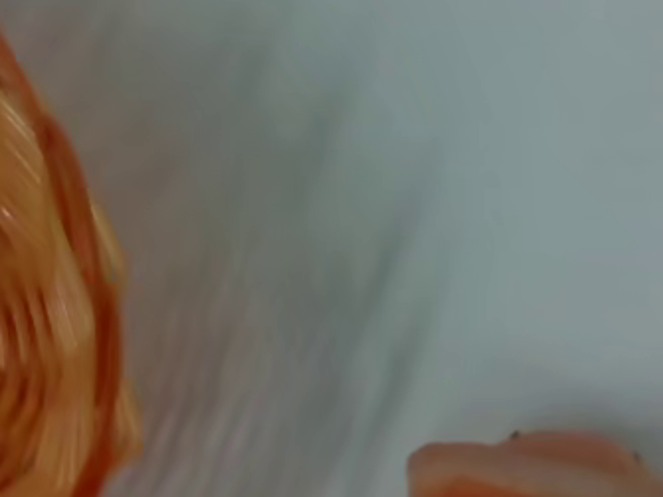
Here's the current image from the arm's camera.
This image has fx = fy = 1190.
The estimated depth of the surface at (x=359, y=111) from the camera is 236 millimetres.
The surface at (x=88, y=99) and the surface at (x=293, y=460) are 87 millimetres apart.
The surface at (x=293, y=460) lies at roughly 227 millimetres from the camera.
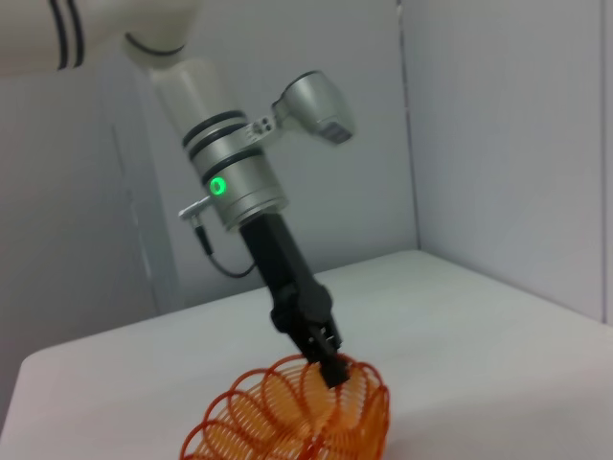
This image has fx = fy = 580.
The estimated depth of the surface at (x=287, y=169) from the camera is 859 millimetres.
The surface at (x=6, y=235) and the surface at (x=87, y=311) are 213 millimetres apart.
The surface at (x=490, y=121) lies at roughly 705 millimetres from the camera.
